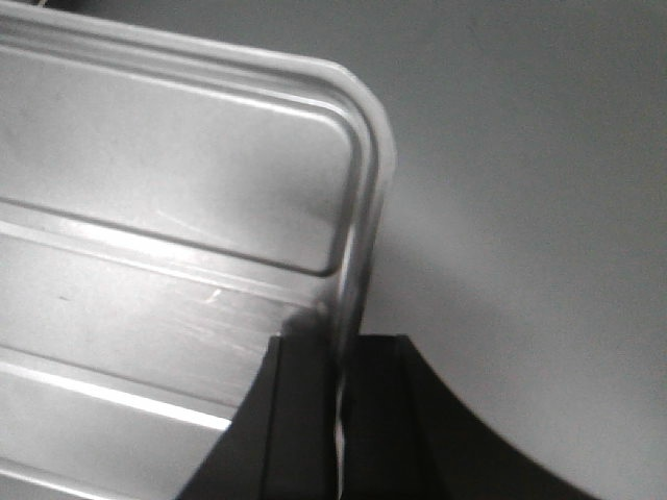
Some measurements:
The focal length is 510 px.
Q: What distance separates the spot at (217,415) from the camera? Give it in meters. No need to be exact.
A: Roughly 0.14 meters from the viewpoint.
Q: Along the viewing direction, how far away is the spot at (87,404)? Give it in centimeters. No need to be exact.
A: About 14 centimeters.
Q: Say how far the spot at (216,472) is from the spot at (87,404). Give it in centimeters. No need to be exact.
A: I'd say 9 centimeters.
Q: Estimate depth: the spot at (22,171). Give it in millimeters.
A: The camera is 129 millimeters from the spot at (22,171).
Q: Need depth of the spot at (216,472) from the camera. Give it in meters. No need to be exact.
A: It's roughly 0.07 meters from the lens.
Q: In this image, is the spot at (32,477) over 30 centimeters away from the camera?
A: no
